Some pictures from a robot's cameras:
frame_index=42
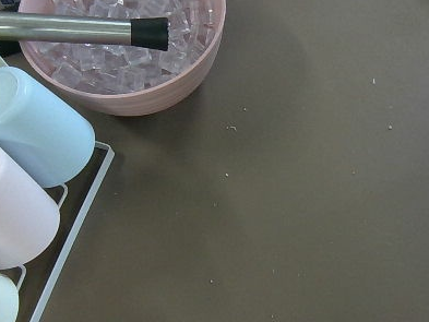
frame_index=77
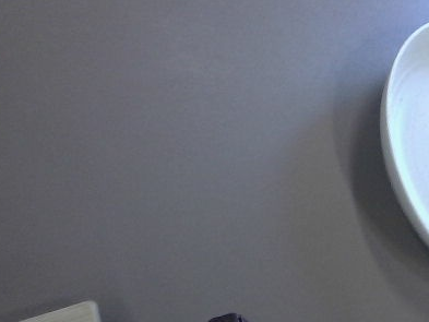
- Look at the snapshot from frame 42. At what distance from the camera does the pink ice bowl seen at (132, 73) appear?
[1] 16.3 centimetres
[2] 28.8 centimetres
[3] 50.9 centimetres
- [3] 50.9 centimetres
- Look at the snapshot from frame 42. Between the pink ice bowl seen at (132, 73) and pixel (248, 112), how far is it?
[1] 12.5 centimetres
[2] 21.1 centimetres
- [1] 12.5 centimetres
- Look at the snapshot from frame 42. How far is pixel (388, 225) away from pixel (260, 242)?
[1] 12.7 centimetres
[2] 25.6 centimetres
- [1] 12.7 centimetres
